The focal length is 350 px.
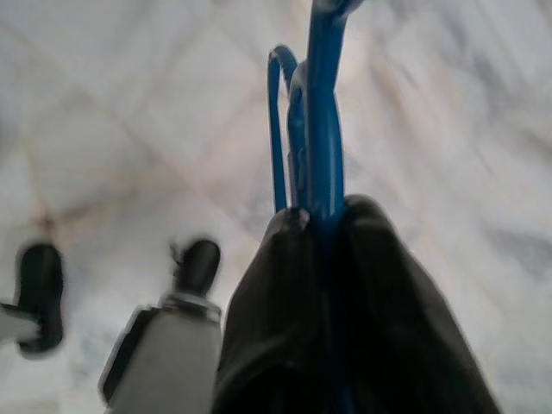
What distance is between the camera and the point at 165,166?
652 mm

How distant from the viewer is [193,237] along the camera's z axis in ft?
2.16

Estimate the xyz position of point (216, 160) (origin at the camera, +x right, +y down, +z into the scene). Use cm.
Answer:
(-11.1, -8.4, 66.2)

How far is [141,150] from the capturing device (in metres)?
0.65

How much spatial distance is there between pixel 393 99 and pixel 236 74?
0.32 meters

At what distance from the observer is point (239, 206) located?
668 mm

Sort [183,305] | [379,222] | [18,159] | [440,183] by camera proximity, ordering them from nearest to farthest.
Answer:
[379,222], [183,305], [18,159], [440,183]

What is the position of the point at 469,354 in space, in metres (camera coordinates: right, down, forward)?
(0.034, 0.026, 0.061)

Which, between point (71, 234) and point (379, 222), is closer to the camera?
point (379, 222)

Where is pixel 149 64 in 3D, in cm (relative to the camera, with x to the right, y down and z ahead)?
(-23.4, -26.2, 64.7)

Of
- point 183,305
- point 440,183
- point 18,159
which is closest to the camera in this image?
point 183,305

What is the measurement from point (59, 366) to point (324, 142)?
0.76 m

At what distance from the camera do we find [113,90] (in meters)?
0.64

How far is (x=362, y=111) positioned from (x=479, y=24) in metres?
0.36

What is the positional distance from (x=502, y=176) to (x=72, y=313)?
928 mm

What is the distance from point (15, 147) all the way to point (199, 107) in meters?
0.33

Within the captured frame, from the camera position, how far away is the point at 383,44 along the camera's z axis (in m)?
0.71

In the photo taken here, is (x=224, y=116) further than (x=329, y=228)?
Yes

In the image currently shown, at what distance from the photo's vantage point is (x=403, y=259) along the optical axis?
0.216 feet

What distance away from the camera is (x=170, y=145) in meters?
0.65

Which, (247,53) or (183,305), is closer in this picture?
(183,305)

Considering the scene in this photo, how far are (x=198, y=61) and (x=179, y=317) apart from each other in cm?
51.3

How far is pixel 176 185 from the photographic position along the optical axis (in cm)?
65.4
